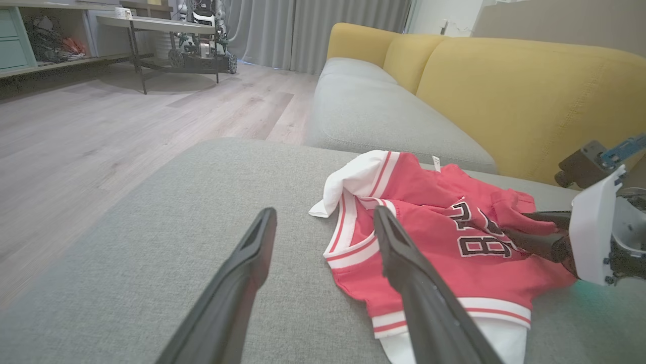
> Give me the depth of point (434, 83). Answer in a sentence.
The camera's distance to point (434, 83) comes out to 1.27 metres.
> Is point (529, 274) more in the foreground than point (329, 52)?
Yes
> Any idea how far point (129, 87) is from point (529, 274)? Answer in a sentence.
Measured point to point, point (129, 87) and point (529, 274) are 2.33 metres apart.
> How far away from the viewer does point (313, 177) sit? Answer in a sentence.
The distance between the lens and point (313, 177) is 0.37 metres.
